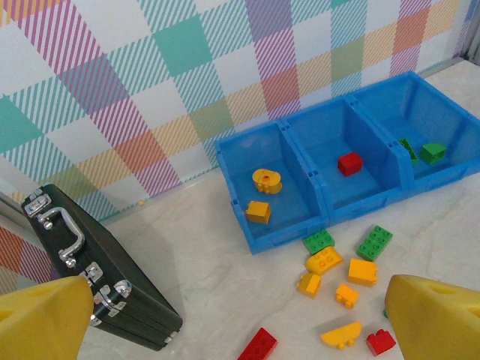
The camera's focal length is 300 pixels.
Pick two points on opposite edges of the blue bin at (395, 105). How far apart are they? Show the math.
Actual span ≈ 45.5 cm
Edge pixels: (232, 199), (469, 113)
Span in the image = sqrt((469 - 232)^2 + (199 - 113)^2) = 252 px
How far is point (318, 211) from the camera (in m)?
0.540
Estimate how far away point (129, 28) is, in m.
0.485
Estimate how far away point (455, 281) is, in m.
0.467
